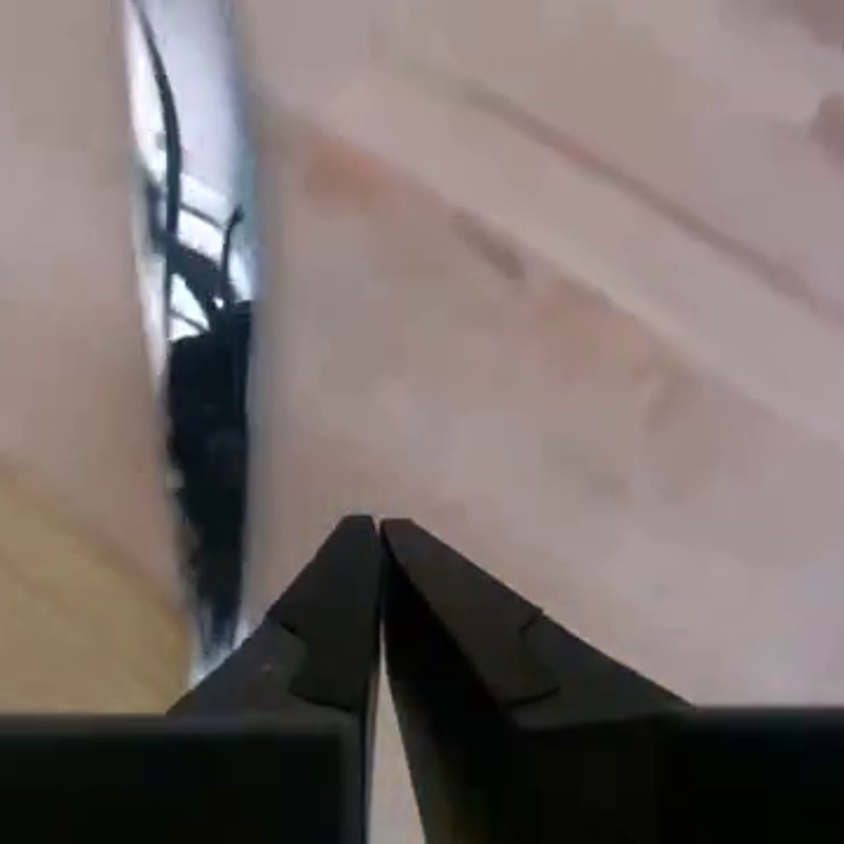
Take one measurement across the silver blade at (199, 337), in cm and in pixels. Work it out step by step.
True span ≈ 1.8 cm
Opposite edges: (148, 340), (251, 335)
Span in pixels = √((251 - 148)² + (340 - 335)²) = 103 px
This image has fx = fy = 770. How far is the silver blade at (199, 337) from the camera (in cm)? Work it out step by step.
Distance = focal length · true span / span in pixels = 770 · 1.8 / 103 = 13.5 cm
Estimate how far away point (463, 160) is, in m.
0.13
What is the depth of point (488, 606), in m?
0.08
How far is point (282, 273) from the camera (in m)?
0.13
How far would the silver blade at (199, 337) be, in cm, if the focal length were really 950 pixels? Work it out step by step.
Distance = focal length · true span / span in pixels = 950 · 1.8 / 103 = 16.6 cm
